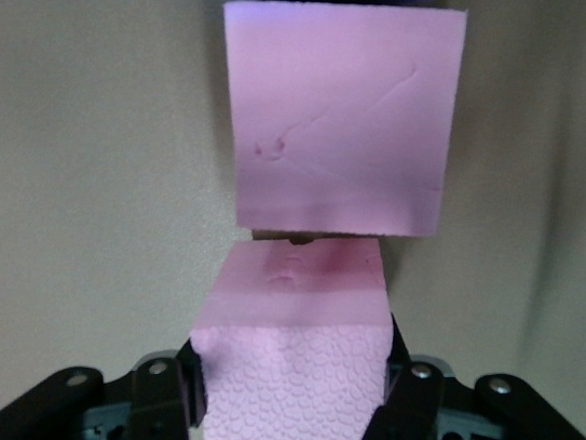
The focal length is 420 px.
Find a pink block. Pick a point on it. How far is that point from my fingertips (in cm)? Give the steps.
Where the fingertips would meet: pixel (300, 343), depth ≈ 16.4 cm
Pink block: pixel (291, 336), depth ≈ 11.7 cm
Forward = object depth − fingertip depth = 11.7 − 16.4 = -4.7 cm
Right of the fingertips ≈ 0.0 cm
Down from the fingertips ≈ -2.0 cm
Total distance = √(forward² + right² + down²) = √((-4.7)² + 0.0² + (-2.0)²) = 5.1 cm
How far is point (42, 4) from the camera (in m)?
0.15
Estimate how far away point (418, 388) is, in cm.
10.6
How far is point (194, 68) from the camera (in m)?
0.16
